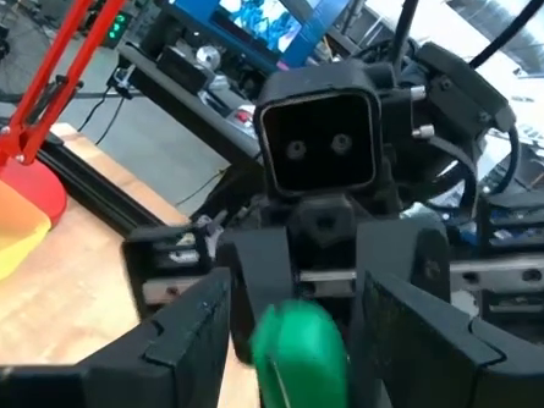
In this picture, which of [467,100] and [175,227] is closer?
[175,227]

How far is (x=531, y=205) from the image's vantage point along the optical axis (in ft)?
0.478

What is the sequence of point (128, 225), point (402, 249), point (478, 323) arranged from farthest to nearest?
point (128, 225), point (402, 249), point (478, 323)

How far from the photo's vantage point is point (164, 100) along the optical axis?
2.823 feet

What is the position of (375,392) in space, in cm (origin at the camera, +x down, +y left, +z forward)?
(4.6, -2.5, 9.5)

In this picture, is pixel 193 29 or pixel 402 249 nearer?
pixel 402 249

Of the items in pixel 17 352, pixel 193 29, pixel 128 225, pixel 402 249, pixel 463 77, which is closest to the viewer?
pixel 402 249

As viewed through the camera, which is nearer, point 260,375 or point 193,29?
point 260,375

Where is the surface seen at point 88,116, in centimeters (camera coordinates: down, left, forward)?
(-62.7, 131.8, 279.8)

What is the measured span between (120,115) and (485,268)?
3413 mm

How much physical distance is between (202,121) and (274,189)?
0.705m

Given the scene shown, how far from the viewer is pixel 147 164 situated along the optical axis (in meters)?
2.799

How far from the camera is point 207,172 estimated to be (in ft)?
11.376

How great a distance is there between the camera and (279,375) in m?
0.079

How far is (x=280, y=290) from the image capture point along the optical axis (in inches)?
5.32

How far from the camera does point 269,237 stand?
0.482 feet

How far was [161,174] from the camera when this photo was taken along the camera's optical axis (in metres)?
2.824

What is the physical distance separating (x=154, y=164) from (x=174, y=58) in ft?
6.967

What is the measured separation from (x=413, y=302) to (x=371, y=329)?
1.9cm

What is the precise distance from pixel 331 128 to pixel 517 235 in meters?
0.081

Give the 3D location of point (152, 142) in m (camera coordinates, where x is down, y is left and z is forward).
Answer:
(-0.497, 0.968, 3.166)

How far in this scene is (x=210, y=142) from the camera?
2.813ft

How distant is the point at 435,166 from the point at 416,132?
2.5 cm
